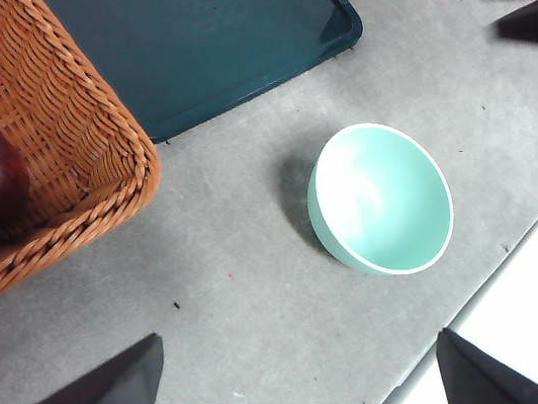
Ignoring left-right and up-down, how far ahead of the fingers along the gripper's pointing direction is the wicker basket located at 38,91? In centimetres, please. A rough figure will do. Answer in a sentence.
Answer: In the pointing direction, the distance still to close between the jaws and the wicker basket located at 38,91 is 20 cm.
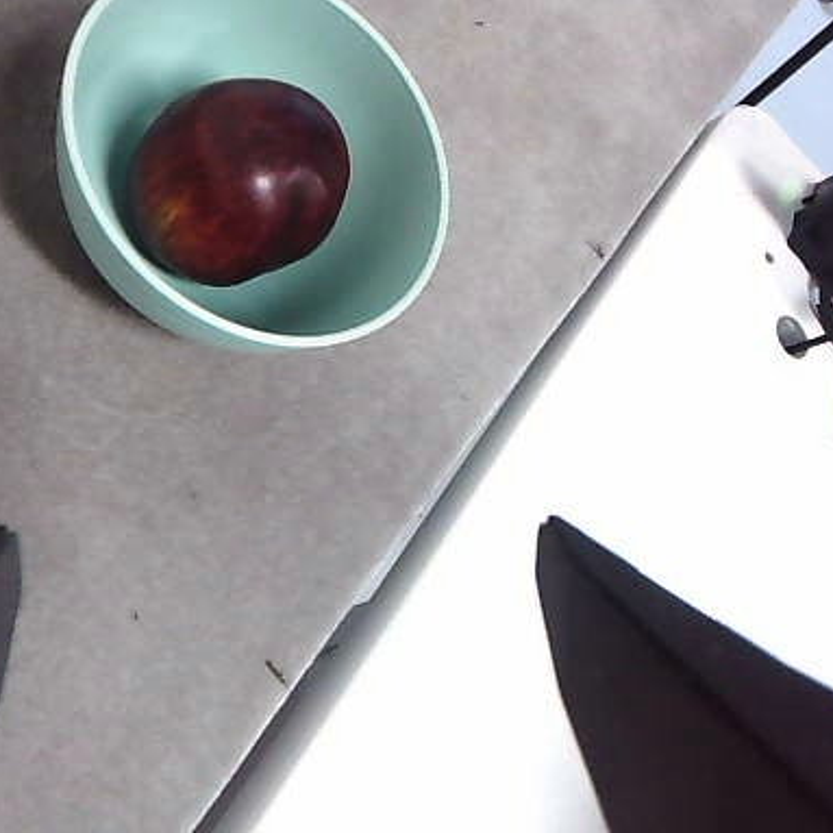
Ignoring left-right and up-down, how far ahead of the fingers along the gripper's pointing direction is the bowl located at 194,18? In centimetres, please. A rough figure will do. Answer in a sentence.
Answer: In the pointing direction, the distance still to close between the jaws and the bowl located at 194,18 is 22 cm.
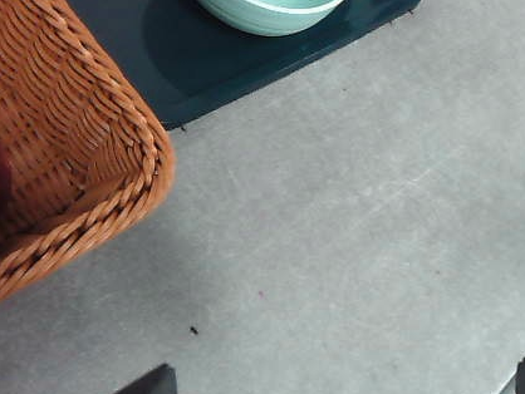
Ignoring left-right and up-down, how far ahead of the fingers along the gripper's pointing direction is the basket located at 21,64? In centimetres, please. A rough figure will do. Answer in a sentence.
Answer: In the pointing direction, the distance still to close between the jaws and the basket located at 21,64 is 20 cm.
